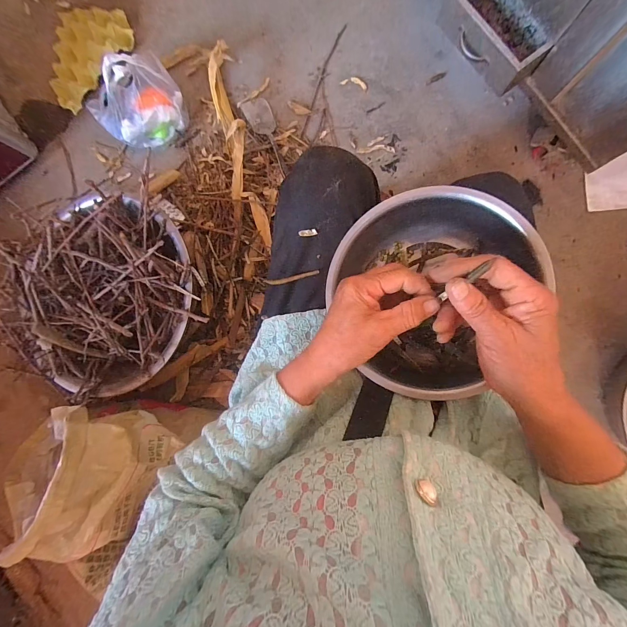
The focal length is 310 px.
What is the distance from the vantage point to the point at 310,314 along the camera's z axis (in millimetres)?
342

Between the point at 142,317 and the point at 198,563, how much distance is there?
18.21 inches

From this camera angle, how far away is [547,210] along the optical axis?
71.2cm

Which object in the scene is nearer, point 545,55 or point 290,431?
point 290,431

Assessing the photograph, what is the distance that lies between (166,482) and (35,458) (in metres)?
0.61

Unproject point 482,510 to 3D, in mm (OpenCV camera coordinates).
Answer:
(111, 129, 205)

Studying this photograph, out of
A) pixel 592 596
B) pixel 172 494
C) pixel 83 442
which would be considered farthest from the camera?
pixel 83 442

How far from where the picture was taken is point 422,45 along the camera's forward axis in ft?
2.41

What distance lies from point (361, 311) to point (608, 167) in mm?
831

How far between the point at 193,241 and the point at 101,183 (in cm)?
26.8

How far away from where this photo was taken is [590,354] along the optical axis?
712 millimetres

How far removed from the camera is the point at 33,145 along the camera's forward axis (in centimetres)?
71.8

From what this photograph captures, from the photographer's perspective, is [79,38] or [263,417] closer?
[263,417]

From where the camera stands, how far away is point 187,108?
74.0 centimetres

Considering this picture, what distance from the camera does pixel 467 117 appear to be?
733 mm

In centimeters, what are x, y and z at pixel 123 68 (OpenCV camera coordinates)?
(-36.8, -47.4, 60.7)

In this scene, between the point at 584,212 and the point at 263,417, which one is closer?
the point at 263,417

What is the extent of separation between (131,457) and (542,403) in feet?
1.77

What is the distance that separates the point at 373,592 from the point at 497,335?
0.18 m

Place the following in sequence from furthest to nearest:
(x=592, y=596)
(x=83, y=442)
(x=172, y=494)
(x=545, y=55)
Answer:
(x=545, y=55) > (x=83, y=442) > (x=172, y=494) > (x=592, y=596)

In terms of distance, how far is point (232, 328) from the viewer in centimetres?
70.3

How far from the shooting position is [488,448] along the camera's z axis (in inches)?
11.57

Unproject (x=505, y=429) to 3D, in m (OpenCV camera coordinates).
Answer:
(0.183, 0.111, 0.298)
